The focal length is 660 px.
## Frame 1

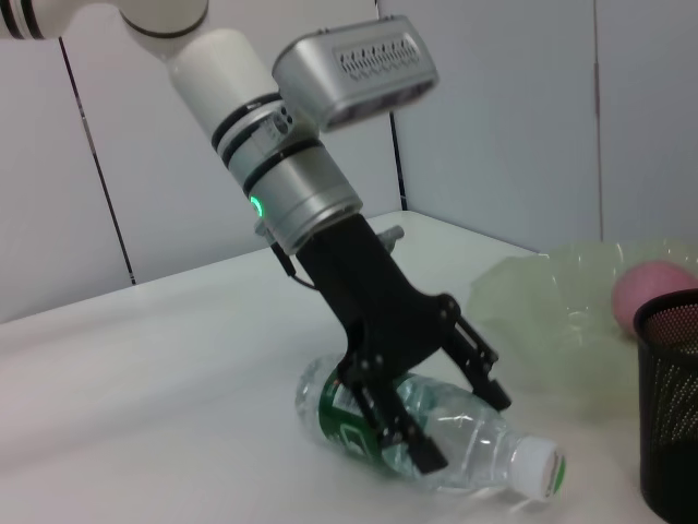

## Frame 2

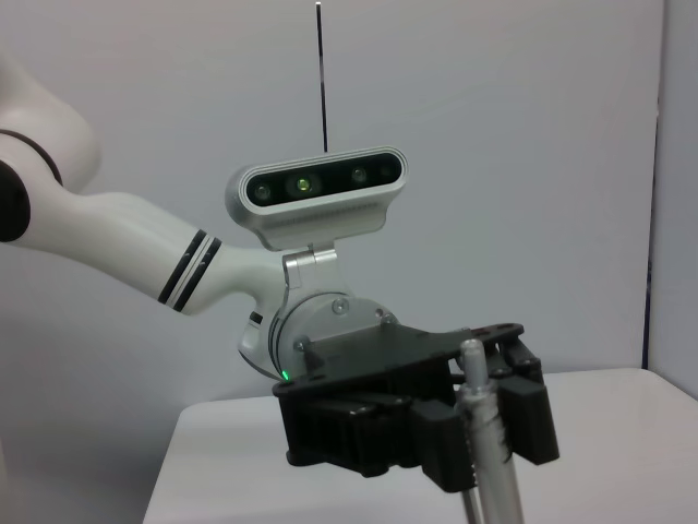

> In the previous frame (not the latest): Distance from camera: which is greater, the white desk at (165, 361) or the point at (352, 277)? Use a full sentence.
Depth comparison of the white desk at (165, 361) and the point at (352, 277): the farther is the white desk at (165, 361).
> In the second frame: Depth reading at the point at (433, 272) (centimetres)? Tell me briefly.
The scene depth at the point at (433, 272) is 85.5 centimeters.
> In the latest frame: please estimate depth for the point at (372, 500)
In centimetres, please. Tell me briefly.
The depth of the point at (372, 500) is 59.8 centimeters.
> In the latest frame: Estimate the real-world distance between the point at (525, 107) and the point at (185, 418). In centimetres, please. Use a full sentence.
Measured point to point, the point at (525, 107) and the point at (185, 418) are 55.1 centimeters apart.
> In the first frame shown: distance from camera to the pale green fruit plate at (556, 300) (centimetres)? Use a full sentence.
Measured from the camera, the pale green fruit plate at (556, 300) is 57.7 centimeters away.
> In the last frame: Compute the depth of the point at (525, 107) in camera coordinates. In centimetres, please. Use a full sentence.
Along the camera's viewing axis, the point at (525, 107) is 80.6 centimeters out.
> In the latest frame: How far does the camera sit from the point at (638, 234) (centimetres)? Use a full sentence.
The z-distance from the camera to the point at (638, 234) is 84.2 centimeters.
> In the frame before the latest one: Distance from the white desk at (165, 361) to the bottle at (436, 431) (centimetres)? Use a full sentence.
The distance of the bottle at (436, 431) from the white desk at (165, 361) is about 34.5 centimeters.
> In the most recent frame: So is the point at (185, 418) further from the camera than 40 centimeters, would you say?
yes
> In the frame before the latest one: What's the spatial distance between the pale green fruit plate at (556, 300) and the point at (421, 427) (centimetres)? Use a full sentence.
Measured in 3D, the distance from the pale green fruit plate at (556, 300) to the point at (421, 427) is 24.1 centimeters.
